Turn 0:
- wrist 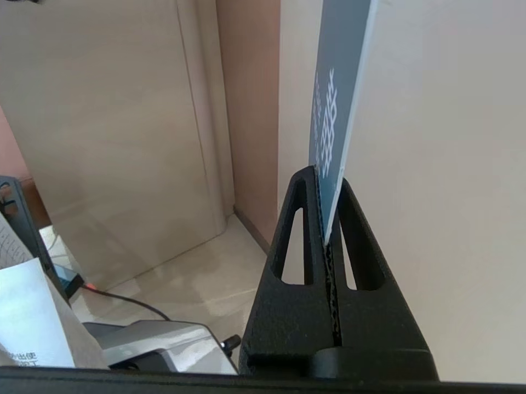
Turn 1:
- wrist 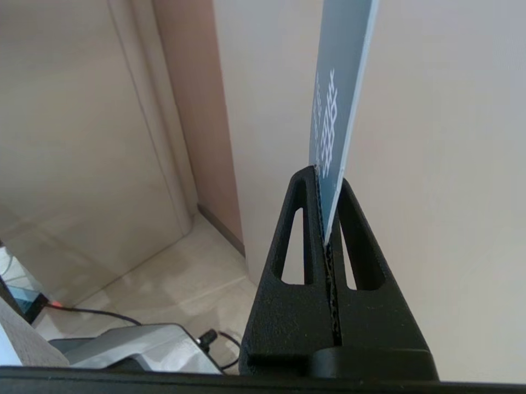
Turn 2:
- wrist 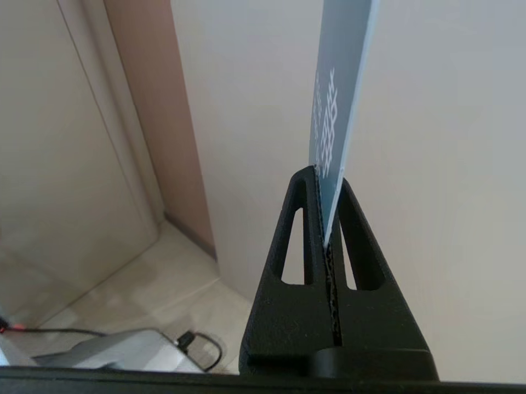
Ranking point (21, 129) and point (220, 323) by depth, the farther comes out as point (220, 323).
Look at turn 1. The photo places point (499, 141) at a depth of 31.5 centimeters.
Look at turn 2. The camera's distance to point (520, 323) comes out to 43.9 centimeters.
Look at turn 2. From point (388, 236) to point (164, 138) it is 62.8 centimeters.
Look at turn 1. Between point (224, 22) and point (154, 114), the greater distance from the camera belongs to point (154, 114).
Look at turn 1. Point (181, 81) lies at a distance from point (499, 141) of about 74.4 centimeters.
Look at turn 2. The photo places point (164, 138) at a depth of 91.3 centimeters.
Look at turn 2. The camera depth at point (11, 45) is 66.3 centimeters.
